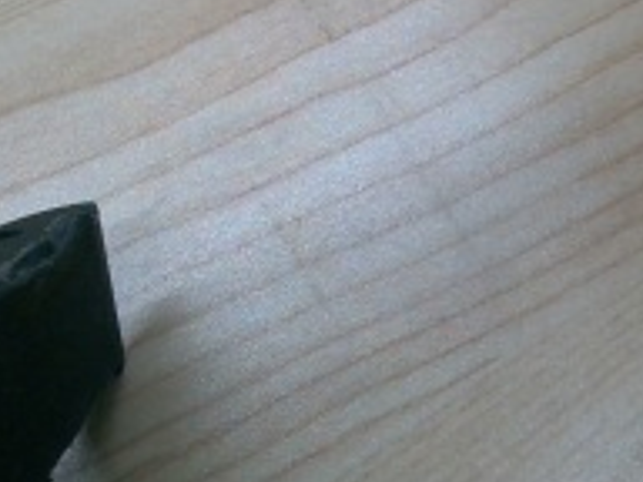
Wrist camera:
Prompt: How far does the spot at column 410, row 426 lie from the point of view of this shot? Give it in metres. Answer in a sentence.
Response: The distance from the camera to the spot at column 410, row 426 is 0.091 metres.

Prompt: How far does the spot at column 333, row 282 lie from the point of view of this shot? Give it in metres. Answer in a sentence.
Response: The distance from the camera to the spot at column 333, row 282 is 0.100 metres.

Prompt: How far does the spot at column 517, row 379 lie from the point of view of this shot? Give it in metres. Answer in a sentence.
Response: The distance from the camera to the spot at column 517, row 379 is 0.092 metres.

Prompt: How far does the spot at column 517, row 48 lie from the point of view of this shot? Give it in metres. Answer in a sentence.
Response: The distance from the camera to the spot at column 517, row 48 is 0.112 metres.

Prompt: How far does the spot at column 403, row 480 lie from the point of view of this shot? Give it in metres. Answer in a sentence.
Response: The distance from the camera to the spot at column 403, row 480 is 0.089 metres.

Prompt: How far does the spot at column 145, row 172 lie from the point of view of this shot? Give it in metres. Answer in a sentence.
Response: The distance from the camera to the spot at column 145, row 172 is 0.110 metres.

